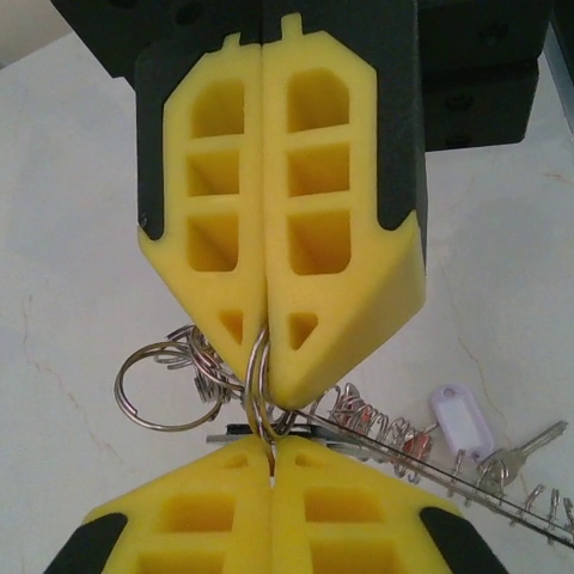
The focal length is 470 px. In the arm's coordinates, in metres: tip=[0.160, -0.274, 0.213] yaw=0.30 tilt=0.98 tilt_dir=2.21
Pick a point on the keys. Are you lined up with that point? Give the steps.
Keys: at (520, 452)
Spot straight below the gripper: (438, 491)
Gap right in the picture ≈ 0.044 m
Gap up in the picture ≈ 0.018 m
Picture right, in the arm's axes = (cos(yaw), sin(yaw)) = (cos(0.30), sin(0.30)) = (0.955, 0.296)
Picture up, in the arm's axes = (-sin(yaw), cos(yaw)) = (-0.296, 0.955)
Move = gap right · picture right + gap up · picture up = 0.044 · (0.955, 0.296) + 0.018 · (-0.296, 0.955) = (0.037, 0.030) m
Target = tip + move = (0.160, -0.274) + (0.037, 0.030) = (0.197, -0.244) m
Length of the move = √(0.037² + 0.030²) = 0.048 m
Lined up (within 0.02 m)? 0.048 ≥ 0.02, so no
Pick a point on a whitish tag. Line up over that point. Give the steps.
Whitish tag: at (460, 421)
Spot straight below the gripper: (438, 491)
Gap right in the picture ≈ 0.017 m
Gap up in the picture ≈ 0.035 m
Picture right, in the arm's axes = (cos(yaw), sin(yaw)) = (cos(0.30), sin(0.30)) = (0.955, 0.296)
Picture up, in the arm's axes = (-sin(yaw), cos(yaw)) = (-0.296, 0.955)
Move = gap right · picture right + gap up · picture up = 0.017 · (0.955, 0.296) + 0.035 · (-0.296, 0.955) = (0.006, 0.038) m
Target = tip + move = (0.160, -0.274) + (0.006, 0.038) = (0.166, -0.236) m
Length of the move = √(0.006² + 0.038²) = 0.038 m
Lined up to begin with (within 0.02 m)? 0.038 ≥ 0.02, so no
